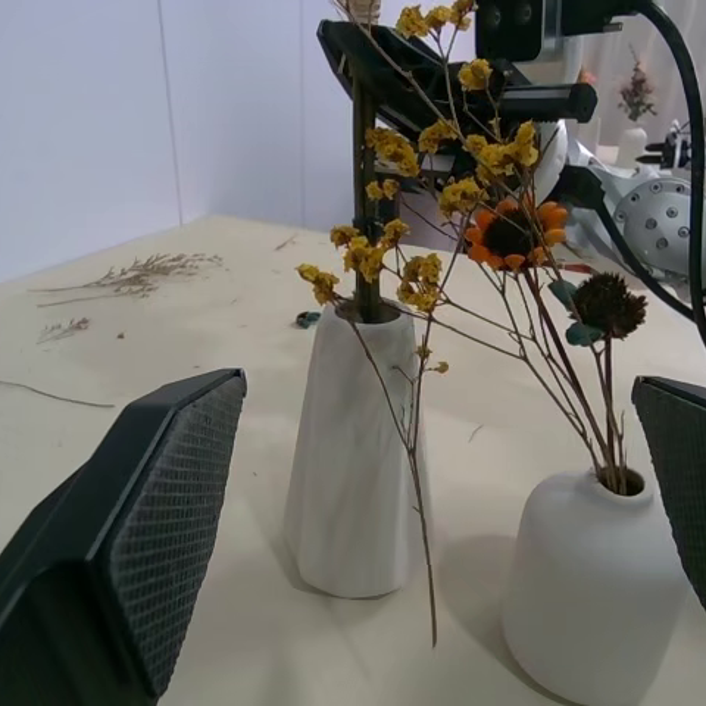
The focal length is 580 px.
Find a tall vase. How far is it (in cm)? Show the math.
Location: (596, 592)
Opposite edges: (510, 572), (680, 609)
Size in the image = √((680 - 510)² + (609 - 572)²) = 174 px
True size ≈ 6.7 cm
Depth = focal length · true size / size in the image = 580 · 6.7 / 174 = 22.3 cm
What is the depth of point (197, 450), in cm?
8.1
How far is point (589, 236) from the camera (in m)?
0.322
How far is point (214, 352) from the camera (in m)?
0.527
